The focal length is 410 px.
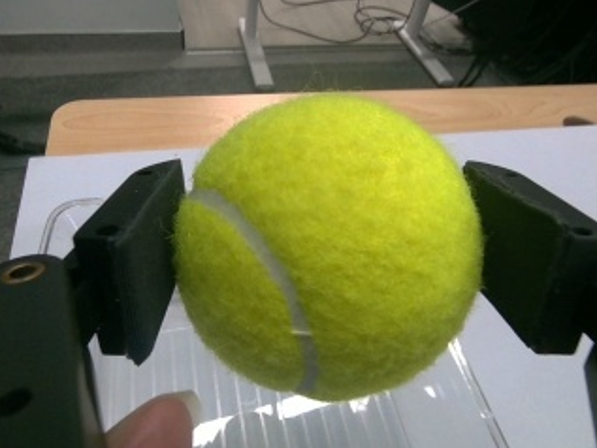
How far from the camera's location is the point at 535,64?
1632 mm

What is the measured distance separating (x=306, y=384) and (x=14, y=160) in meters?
1.337

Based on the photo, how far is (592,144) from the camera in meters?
0.410

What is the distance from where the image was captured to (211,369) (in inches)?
8.61

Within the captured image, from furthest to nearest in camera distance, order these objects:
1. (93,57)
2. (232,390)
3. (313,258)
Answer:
1. (93,57)
2. (232,390)
3. (313,258)

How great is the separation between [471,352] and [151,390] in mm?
183

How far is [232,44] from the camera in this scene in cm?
174.1

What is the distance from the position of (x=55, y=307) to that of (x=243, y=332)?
0.035 m

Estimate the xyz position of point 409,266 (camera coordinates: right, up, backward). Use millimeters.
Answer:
(21, -8, -77)

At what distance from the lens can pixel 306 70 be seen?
1.704 metres

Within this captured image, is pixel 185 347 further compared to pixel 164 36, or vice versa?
pixel 164 36

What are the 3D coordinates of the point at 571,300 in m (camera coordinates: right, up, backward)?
(0.053, -0.015, -0.080)

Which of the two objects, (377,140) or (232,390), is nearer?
(377,140)

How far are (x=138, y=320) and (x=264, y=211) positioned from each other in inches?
1.30

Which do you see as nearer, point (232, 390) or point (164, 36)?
point (232, 390)

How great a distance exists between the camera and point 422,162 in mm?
84

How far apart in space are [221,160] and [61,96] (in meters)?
1.557

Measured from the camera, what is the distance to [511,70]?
1742 millimetres

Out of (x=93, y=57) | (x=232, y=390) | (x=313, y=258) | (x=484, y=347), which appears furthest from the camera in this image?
(x=93, y=57)

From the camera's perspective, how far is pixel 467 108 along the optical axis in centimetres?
46.0

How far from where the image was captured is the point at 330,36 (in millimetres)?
1919

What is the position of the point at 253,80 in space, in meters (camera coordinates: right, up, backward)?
(-0.174, 0.552, -1.564)

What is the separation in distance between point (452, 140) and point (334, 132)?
1.098 feet
